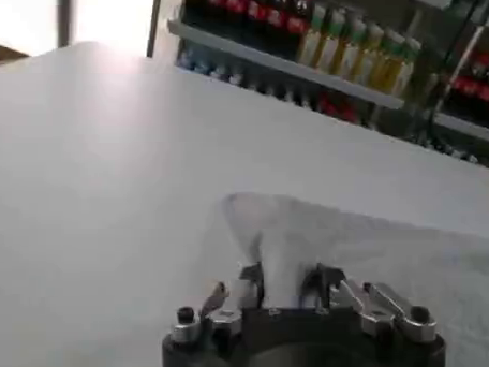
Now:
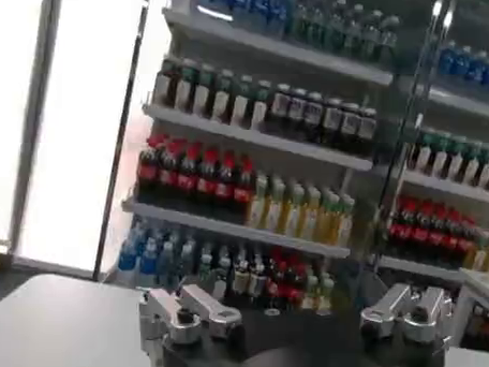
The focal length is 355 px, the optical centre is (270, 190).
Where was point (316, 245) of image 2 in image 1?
[369, 91]
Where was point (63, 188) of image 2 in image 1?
[106, 15]
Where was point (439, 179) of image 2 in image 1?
out of view
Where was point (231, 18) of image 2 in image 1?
out of view
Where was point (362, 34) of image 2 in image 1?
out of view
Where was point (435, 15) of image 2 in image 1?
out of view
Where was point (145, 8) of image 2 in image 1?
out of view
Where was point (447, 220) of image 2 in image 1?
out of view
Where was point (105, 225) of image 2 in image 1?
[152, 45]
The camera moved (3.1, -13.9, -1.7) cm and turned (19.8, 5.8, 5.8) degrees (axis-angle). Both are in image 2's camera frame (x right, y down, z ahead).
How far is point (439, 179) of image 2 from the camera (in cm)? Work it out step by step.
Match in image 1: out of view, so can't triangulate
Depth by eye ~ 143.4 cm
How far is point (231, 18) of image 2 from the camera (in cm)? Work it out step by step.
Match in image 1: out of view, so can't triangulate
Depth by eye ~ 131.6 cm
